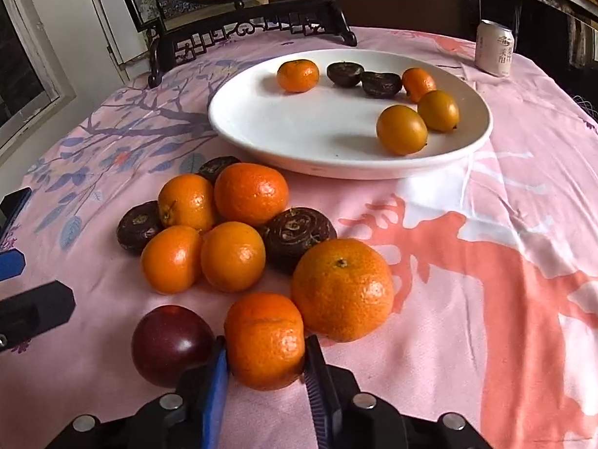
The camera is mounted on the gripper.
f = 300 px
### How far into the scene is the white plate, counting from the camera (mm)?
roughly 255 millimetres

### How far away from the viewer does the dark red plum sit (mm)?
roughly 118 millimetres

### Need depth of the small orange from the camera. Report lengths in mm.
roughly 108 millimetres

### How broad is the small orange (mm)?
roughly 30 millimetres

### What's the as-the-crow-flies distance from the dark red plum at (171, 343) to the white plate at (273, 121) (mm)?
roughly 221 millimetres

